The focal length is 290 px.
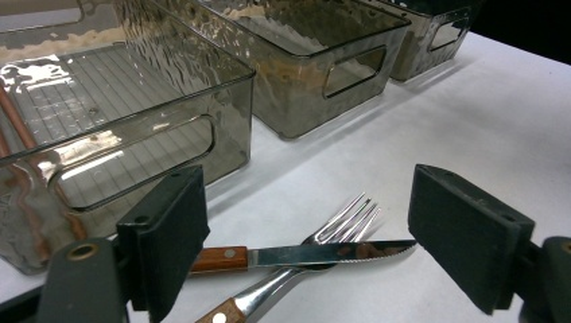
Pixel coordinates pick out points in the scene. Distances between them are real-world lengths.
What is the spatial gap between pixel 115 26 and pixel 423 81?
37.0 cm

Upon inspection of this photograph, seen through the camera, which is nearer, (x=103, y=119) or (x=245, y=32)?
(x=245, y=32)

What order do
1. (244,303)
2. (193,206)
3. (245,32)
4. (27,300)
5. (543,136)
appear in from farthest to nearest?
1. (543,136)
2. (245,32)
3. (244,303)
4. (193,206)
5. (27,300)

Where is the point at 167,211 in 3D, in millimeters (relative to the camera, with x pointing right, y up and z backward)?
(-28, -12, -69)

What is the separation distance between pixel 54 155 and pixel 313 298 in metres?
0.14

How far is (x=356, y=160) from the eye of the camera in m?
0.24

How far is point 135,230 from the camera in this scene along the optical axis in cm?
6.2

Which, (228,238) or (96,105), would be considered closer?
(228,238)

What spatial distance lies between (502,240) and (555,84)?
1.552ft

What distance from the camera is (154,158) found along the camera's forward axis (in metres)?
0.17

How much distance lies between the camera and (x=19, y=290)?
0.15 meters

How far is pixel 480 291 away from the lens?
0.233 feet

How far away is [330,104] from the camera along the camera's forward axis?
25.6 cm

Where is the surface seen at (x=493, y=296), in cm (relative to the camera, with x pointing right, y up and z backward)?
(4.9, -3.2, -6.8)

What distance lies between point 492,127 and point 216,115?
0.938ft

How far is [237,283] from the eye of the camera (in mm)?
162

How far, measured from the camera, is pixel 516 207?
22.2cm

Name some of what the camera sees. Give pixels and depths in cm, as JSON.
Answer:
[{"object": "fork", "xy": [287, 273], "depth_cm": 16.4}]
